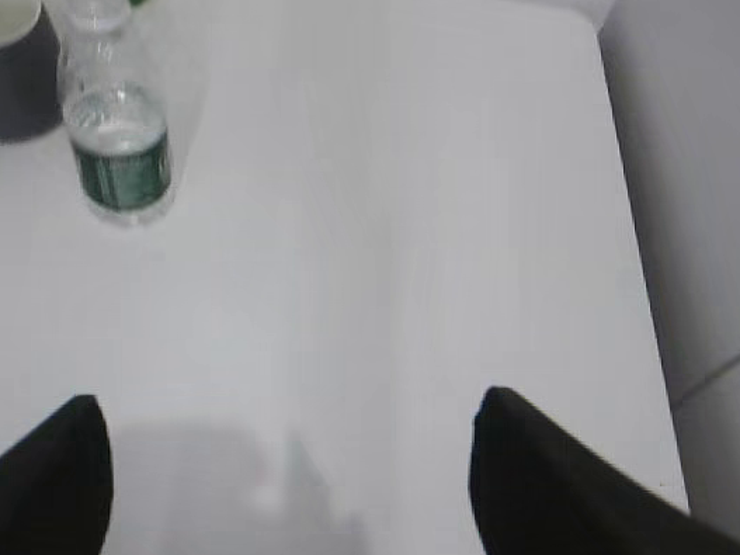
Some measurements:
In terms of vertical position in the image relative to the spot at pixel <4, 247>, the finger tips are further down.
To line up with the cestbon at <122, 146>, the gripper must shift left.
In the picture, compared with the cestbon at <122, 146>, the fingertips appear lower.
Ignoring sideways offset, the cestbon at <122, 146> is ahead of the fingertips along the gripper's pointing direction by 32.0 centimetres.
